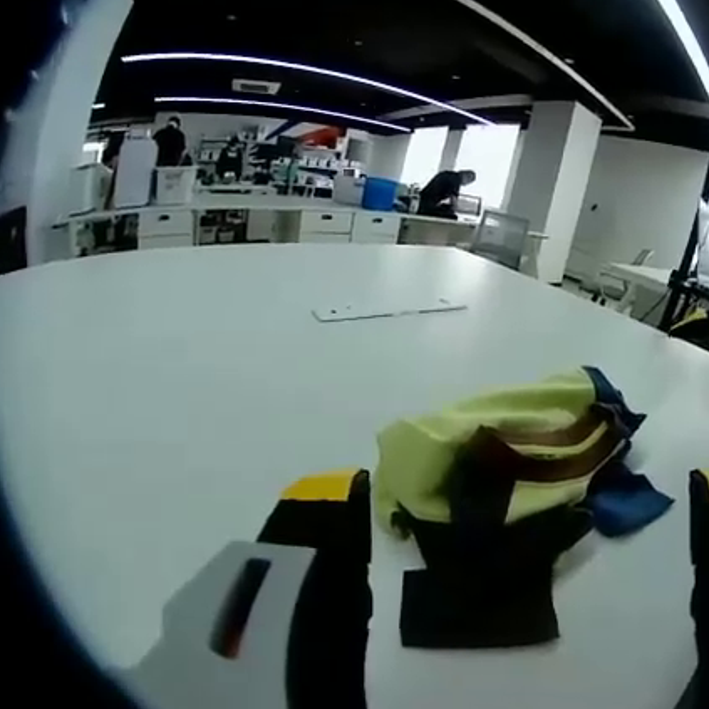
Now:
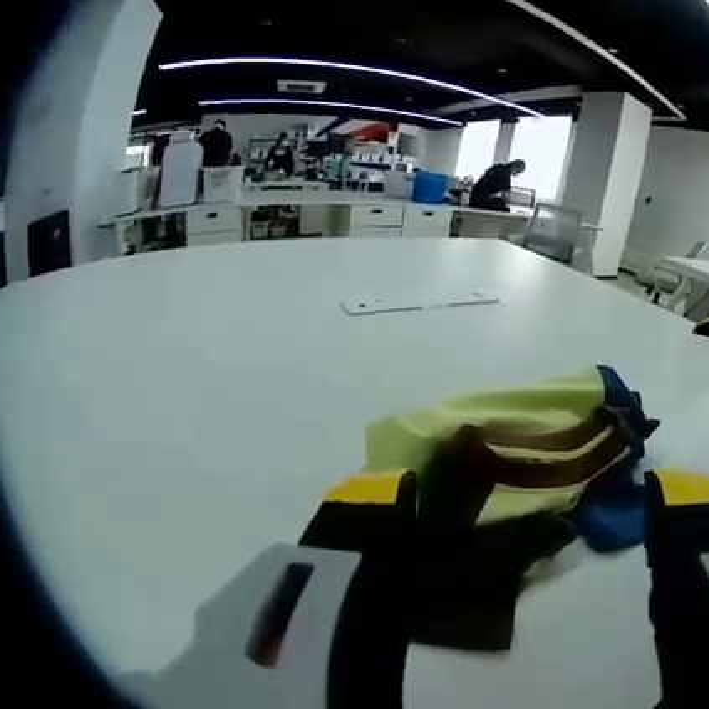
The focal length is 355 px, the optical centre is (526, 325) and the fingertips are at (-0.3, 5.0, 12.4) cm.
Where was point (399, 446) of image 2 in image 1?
[421, 451]
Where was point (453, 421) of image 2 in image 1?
[468, 423]
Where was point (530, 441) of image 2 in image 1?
[538, 439]
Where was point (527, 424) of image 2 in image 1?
[533, 423]
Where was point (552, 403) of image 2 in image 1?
[551, 402]
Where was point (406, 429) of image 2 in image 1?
[425, 434]
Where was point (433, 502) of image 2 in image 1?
[462, 505]
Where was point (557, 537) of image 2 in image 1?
[579, 528]
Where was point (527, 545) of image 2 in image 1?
[554, 537]
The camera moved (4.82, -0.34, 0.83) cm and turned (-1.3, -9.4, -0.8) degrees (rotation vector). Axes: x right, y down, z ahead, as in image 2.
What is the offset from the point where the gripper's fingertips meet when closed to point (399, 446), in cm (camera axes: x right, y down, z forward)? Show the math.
Same point in image 1: (421, 451)
Lens distortion: large, but it mostly cancels out here
With the camera's turn undone = (421, 451) rotated by (1.3, 9.4, 0.8) degrees = (481, 437)
Disparity in x = 481 - 399 = 82 px
Pixels from centre = 481 - 526 = -45 px
Depth = (focal length * move right - pixels from centre * move ahead) / disparity = (355 * 4.82 - (-45) * 0.83) / 82 = (1711.1 - (-37.35)) / 82 = 1748.45 / 82 = 21.3 cm
Right of the camera ~ -8.3 cm
Down from the camera ~ 8.0 cm
From the fingertips = (right, down, depth) - fingertips = (-8.3, 8.0, 21.3) - (-0.3, 5.0, 12.4) = (-8.0, 3.0, 8.9) cm
Is that point where the fingertips would close? no
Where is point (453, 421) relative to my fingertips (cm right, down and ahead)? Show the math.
Same point in image 1: (468, 423)
Lens distortion: small
With the camera's turn undone = (468, 423) rotated by (1.3, 9.4, 0.8) degrees = (526, 413)
Disparity in x = 526 - 453 = 73 px
Pixels from centre = 526 - 526 = 0 px
Depth = (focal length * move right - pixels from centre * move ahead) / disparity = (355 * 4.82 - 0 * 0.83) / 73 = (1711.1 - 0) / 73 = 1711.1 / 73 = 23.4 cm
Right of the camera ~ -5.0 cm
Down from the camera ~ 6.6 cm
From the fingertips = (right, down, depth) - fingertips = (-5.0, 6.6, 23.4) - (-0.3, 5.0, 12.4) = (-4.7, 1.6, 11.0) cm
Is that point where the fingertips would close? no
